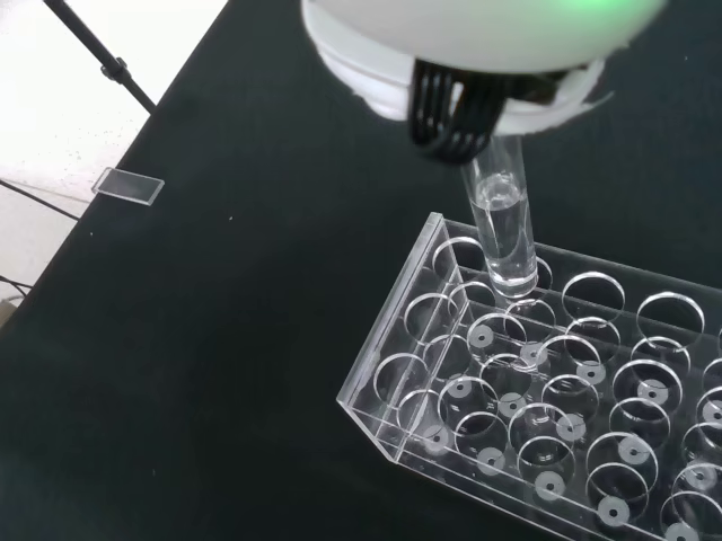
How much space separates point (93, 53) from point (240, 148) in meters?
0.724

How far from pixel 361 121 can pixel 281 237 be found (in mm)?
85

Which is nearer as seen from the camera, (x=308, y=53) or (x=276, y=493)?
(x=276, y=493)

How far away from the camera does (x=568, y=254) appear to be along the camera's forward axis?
1.024 feet

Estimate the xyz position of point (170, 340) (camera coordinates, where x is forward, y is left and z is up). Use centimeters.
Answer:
(35.2, 9.9, -3.6)

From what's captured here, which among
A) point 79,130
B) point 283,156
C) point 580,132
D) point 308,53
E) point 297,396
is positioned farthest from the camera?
point 79,130

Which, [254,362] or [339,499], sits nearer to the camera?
[339,499]

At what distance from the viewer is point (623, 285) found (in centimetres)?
29.6

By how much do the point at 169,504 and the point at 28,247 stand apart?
1473 mm

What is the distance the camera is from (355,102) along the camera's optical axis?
1.325ft

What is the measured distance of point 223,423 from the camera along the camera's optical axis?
32.0cm

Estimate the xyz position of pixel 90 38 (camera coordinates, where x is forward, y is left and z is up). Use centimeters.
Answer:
(99.0, 38.9, 33.2)

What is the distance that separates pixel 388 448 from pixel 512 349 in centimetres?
6.8

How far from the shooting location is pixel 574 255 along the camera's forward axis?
1.019 feet

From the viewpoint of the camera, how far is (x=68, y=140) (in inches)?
67.92

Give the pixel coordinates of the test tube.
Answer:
[503, 231]

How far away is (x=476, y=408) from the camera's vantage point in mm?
288

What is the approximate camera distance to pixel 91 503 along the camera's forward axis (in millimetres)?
318
